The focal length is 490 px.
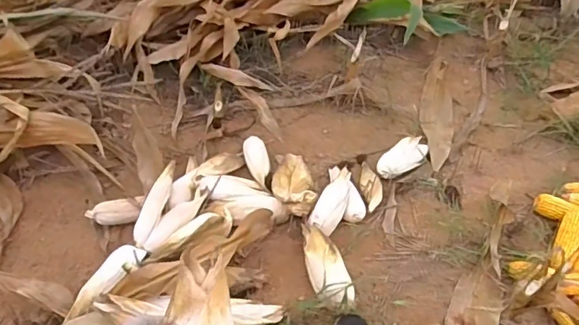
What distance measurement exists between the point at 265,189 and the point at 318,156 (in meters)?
0.218

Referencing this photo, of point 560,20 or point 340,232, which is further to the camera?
point 560,20

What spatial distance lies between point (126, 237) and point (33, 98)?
40.9cm

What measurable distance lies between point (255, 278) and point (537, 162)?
863 mm

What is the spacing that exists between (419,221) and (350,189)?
18.4 cm

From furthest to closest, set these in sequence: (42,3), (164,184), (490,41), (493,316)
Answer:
1. (490,41)
2. (42,3)
3. (164,184)
4. (493,316)

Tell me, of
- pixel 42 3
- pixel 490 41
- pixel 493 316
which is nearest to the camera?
pixel 493 316

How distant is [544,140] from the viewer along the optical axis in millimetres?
1424

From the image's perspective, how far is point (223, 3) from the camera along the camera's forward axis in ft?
5.046

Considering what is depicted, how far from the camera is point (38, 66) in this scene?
4.074 feet

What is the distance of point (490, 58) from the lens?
163.9cm

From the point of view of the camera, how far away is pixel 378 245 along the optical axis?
114.1 centimetres

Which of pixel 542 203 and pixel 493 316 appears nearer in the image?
pixel 493 316

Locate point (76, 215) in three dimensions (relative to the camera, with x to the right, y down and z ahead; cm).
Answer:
(-52.8, 13.2, 120.5)

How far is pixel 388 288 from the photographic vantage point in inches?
42.17

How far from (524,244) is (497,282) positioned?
0.542ft

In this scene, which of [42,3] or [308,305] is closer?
[308,305]

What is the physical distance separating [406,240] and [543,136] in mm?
606

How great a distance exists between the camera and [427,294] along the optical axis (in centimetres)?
107.5

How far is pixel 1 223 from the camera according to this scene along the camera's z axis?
1.150 metres

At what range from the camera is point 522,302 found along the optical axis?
972mm

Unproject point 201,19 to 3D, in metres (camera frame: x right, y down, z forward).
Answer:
(-0.269, -0.437, 1.486)

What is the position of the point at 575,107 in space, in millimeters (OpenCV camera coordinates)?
(827, -161, 1411)
